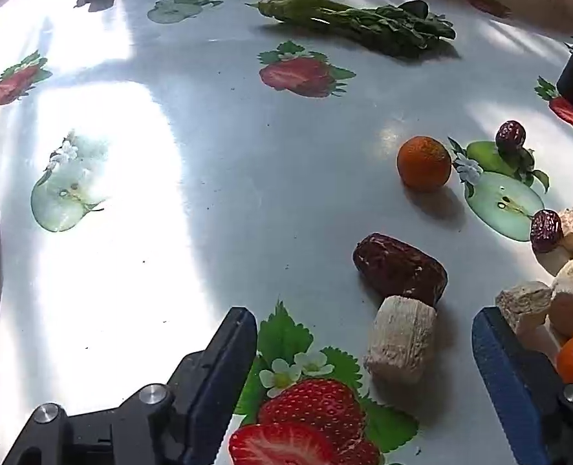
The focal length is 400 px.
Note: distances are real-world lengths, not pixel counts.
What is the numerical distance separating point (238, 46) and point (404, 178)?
0.647ft

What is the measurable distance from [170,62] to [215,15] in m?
0.104

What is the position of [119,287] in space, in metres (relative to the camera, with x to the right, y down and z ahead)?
(-0.081, 0.027, 0.178)

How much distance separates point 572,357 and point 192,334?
17.0 centimetres

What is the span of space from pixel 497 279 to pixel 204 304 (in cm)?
14.7

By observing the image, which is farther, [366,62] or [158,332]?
[366,62]

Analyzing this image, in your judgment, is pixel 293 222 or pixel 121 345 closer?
pixel 121 345

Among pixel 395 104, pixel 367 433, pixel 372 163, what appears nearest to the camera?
pixel 367 433

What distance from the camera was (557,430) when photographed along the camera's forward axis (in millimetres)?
59

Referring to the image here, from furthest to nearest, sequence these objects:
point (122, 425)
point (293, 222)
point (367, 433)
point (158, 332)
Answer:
1. point (293, 222)
2. point (158, 332)
3. point (367, 433)
4. point (122, 425)

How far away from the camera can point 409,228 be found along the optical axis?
20.4 centimetres

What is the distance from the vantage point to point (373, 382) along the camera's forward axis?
156 mm

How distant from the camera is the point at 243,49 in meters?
0.314

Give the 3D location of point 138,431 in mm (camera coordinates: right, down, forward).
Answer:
(-32, 40, 71)

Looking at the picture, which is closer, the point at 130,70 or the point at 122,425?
the point at 122,425

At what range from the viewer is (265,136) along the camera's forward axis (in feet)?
0.801

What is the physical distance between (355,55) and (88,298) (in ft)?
0.916

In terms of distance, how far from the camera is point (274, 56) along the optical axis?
308 mm

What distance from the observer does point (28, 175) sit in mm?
218

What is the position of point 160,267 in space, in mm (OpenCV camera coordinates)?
(-61, 17, 185)

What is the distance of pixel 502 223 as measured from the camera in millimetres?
210

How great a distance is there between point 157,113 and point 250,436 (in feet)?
0.685

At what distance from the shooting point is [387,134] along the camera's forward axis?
25.2 cm
